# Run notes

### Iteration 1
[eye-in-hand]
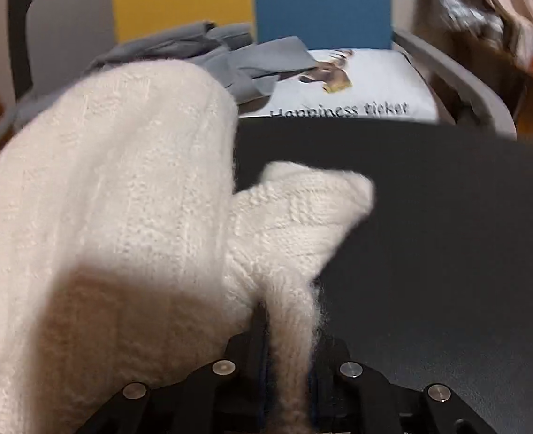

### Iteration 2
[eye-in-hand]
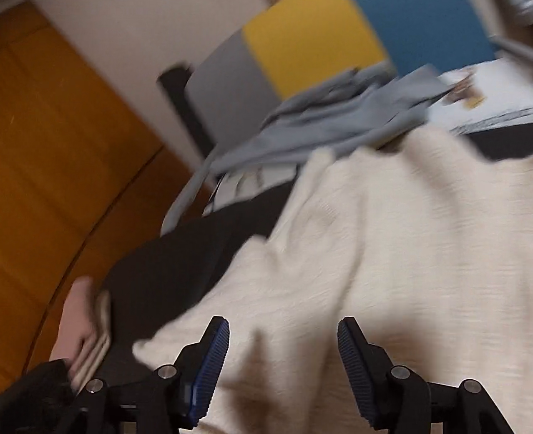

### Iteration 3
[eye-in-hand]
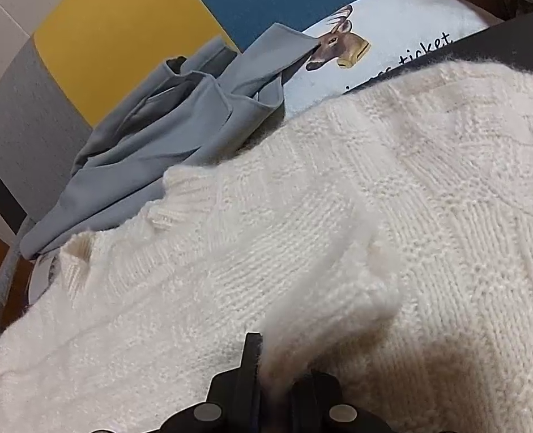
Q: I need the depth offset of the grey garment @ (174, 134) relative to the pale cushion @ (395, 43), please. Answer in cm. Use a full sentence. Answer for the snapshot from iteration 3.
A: The difference in camera distance, the grey garment @ (174, 134) minus the pale cushion @ (395, 43), is 14.1 cm.
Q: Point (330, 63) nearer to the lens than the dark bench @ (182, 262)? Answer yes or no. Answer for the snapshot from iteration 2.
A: no
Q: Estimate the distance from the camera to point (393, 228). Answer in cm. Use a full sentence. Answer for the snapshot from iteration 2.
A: The depth of point (393, 228) is 20.3 cm.
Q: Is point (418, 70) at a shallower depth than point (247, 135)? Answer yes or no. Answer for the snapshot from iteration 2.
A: yes
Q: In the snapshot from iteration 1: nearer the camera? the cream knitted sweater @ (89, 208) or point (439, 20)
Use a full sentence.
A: Of the cream knitted sweater @ (89, 208) and point (439, 20), the shallower in depth is the cream knitted sweater @ (89, 208).
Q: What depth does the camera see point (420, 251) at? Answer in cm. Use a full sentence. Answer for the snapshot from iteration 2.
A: The camera is separated from point (420, 251) by 17.1 cm.
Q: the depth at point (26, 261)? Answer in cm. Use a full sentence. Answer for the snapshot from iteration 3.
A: The picture puts point (26, 261) at a depth of 78.5 cm.
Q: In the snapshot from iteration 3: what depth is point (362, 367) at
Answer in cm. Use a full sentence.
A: In camera coordinates, point (362, 367) has a depth of 9.5 cm.
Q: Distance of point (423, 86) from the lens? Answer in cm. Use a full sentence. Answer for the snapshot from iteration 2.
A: Seen from the camera, point (423, 86) lies at a depth of 46.7 cm.
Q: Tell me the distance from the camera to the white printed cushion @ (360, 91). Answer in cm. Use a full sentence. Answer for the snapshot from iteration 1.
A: The white printed cushion @ (360, 91) sits 51.3 cm from the camera.
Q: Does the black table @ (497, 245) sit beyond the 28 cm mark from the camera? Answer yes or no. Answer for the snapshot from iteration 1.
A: no
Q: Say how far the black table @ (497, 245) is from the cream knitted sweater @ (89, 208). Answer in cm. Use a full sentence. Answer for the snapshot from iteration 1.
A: The 3D distance between the black table @ (497, 245) and the cream knitted sweater @ (89, 208) comes to 27.2 cm.
